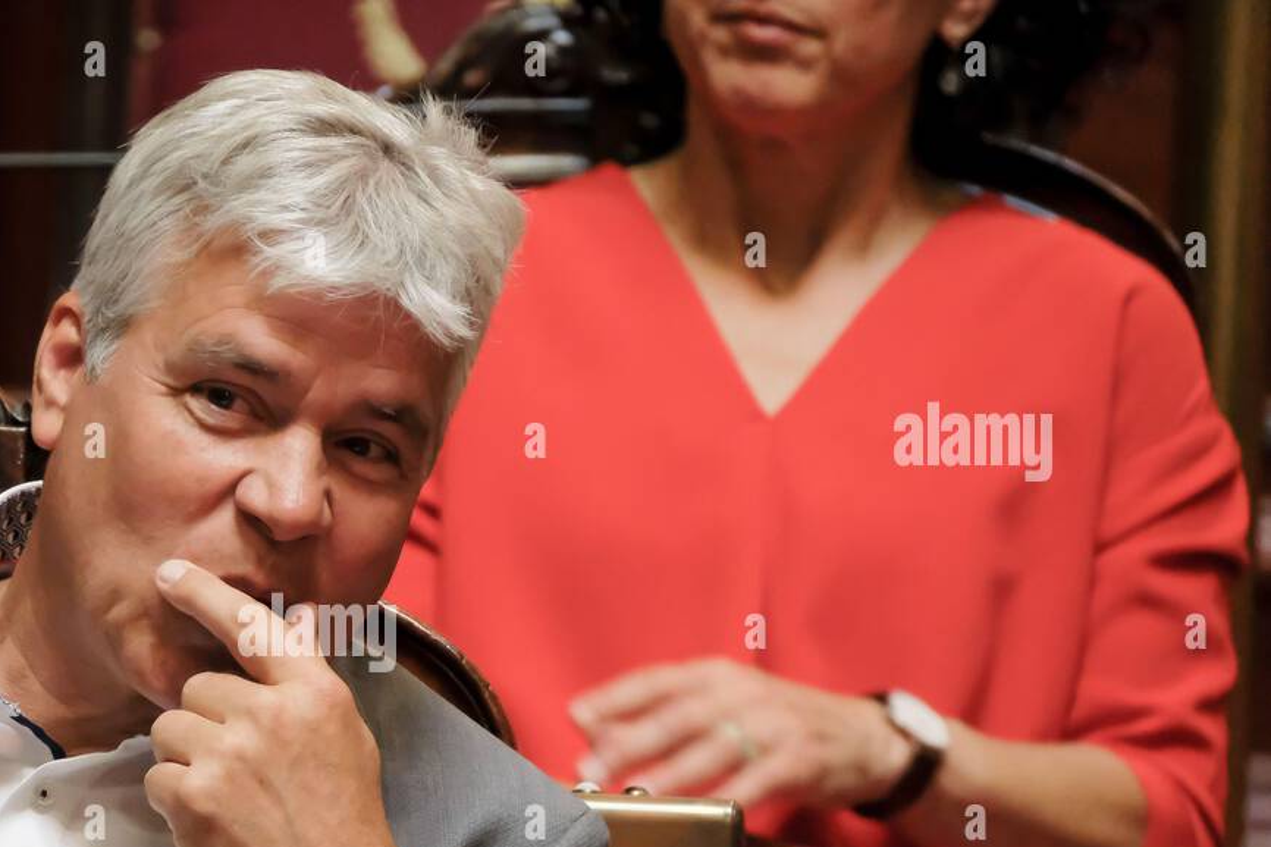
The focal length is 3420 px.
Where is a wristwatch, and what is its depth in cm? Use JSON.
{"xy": [922, 744], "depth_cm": 175.7}
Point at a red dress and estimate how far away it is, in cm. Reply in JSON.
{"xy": [878, 595], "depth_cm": 183.0}
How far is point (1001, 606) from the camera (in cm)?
183.2
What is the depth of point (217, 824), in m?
1.262
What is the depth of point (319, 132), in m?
1.334
